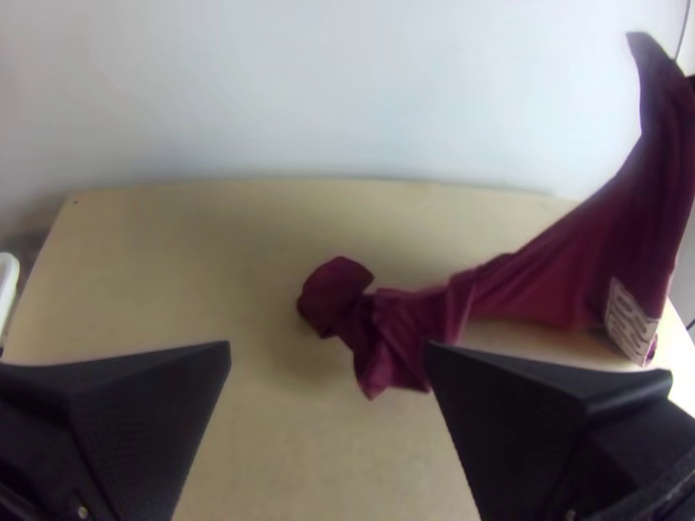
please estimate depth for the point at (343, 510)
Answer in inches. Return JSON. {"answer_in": 8.4}
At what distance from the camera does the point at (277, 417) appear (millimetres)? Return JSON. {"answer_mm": 263}
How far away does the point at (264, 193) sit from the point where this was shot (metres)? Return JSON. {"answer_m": 0.476}
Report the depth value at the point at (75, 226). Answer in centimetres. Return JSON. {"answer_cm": 36.5}
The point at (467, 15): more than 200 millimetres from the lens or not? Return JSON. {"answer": true}
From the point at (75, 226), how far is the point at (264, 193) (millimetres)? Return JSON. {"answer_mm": 297}
